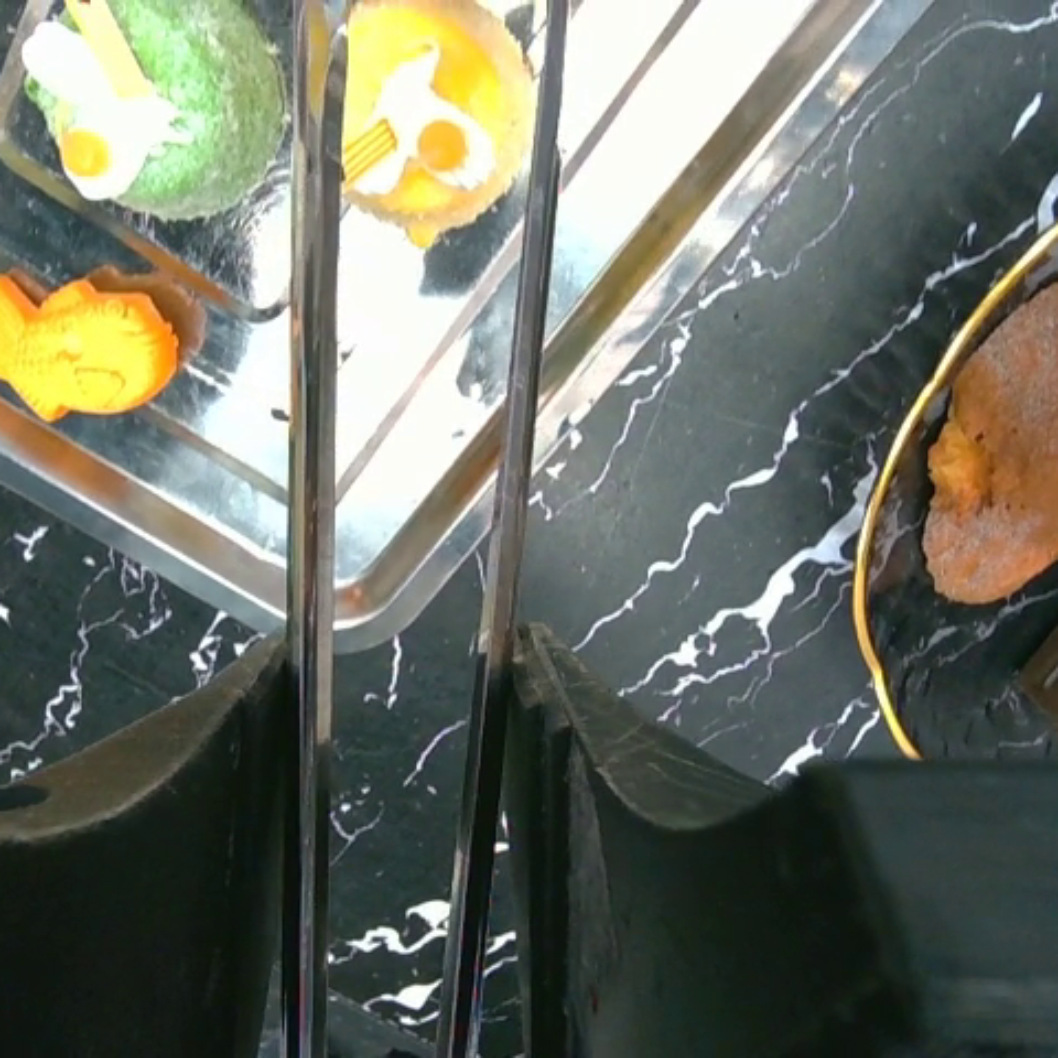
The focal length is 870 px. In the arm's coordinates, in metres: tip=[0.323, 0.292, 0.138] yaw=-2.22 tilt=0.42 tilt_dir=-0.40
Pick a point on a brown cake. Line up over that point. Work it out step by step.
Brown cake: at (1048, 441)
Spot straight below the gripper: (459, 409)
Gap right in the picture ~ 0.155 m
Gap up in the picture ~ 0.007 m (measured parallel to the ground, though from here the point appears below the landing spot)
Picture right, in the arm's axes = (cos(yaw), sin(yaw)) = (cos(-2.22), sin(-2.22)) = (-0.605, -0.797)
Picture up, in the arm's axes = (-sin(yaw), cos(yaw)) = (0.797, -0.605)
Move = gap right * picture right + gap up * picture up = 0.155 * (-0.605, -0.797) + 0.007 * (0.797, -0.605) = (-0.088, -0.128) m
Target = tip + move = (0.323, 0.292) + (-0.088, -0.128) = (0.235, 0.164) m
Distance to move = sqrt((-0.088)**2 + (-0.128)**2) = 0.155 m
Already lined up (within 0.02 m)? 0.155 >= 0.02, so no
